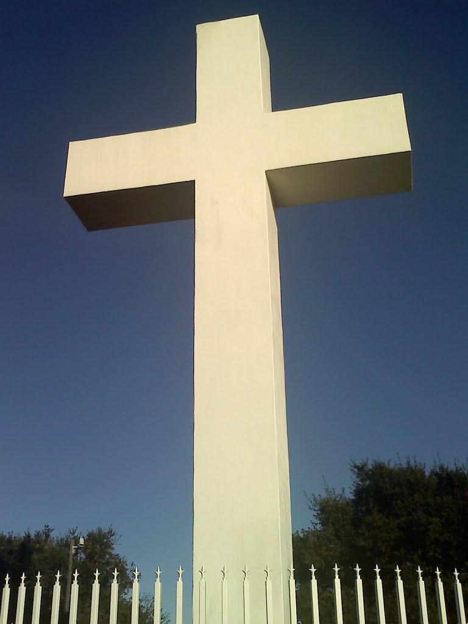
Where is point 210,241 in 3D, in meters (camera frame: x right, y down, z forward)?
(-0.19, -0.58, 5.68)

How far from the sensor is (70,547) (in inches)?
805

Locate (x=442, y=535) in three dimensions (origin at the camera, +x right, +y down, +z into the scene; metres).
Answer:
(5.48, 5.88, 18.19)

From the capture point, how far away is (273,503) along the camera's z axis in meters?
4.70

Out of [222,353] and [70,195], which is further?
[70,195]

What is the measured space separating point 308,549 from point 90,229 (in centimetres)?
1502

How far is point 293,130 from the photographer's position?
20.0 ft

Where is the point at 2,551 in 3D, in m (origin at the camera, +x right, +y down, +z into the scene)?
(-6.81, 7.03, 20.31)

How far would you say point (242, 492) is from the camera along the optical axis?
15.6 feet

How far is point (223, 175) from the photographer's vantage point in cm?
597

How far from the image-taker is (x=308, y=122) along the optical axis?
6129 mm

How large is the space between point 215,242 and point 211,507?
2.13 m

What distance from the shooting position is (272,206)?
20.5ft

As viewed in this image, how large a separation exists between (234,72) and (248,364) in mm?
2946

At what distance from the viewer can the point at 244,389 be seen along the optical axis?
5.08m

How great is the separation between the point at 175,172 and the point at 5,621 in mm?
3788

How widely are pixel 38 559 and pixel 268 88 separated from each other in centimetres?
1838

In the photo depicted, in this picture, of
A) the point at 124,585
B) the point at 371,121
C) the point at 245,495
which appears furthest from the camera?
the point at 124,585

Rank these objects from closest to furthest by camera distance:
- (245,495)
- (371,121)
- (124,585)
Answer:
(245,495) < (371,121) < (124,585)

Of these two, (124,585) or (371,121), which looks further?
(124,585)

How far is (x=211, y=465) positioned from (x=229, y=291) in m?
1.37

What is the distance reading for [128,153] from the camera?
250 inches

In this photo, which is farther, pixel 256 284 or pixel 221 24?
pixel 221 24
